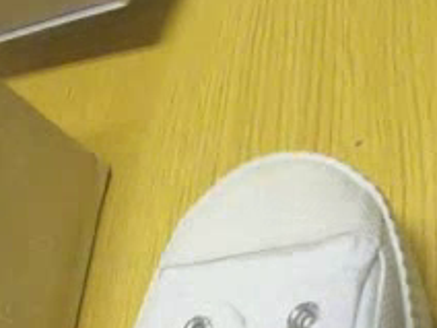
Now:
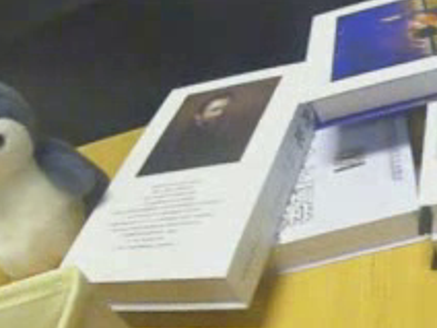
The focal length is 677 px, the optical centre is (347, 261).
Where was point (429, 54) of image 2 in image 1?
out of view
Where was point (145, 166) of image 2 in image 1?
out of view
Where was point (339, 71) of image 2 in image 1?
out of view
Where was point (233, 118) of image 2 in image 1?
out of view
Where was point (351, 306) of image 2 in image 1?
out of view
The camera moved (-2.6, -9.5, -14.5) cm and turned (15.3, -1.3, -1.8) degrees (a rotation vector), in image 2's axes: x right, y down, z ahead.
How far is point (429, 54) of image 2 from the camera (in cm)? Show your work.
Same point in image 1: out of view, so can't triangulate
Depth ≈ 49.7 cm
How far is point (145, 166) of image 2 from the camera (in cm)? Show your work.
Same point in image 1: out of view, so can't triangulate
Depth ≈ 58.5 cm
